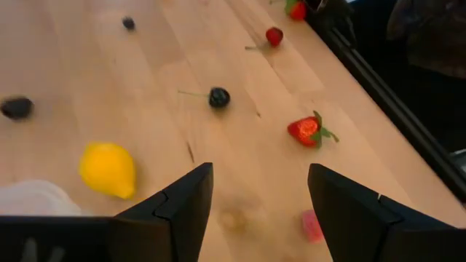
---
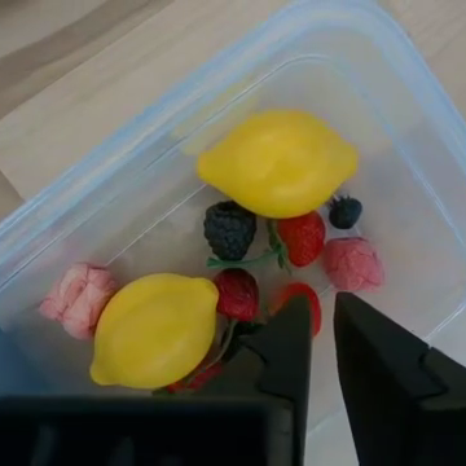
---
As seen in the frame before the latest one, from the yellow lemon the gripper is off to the right.
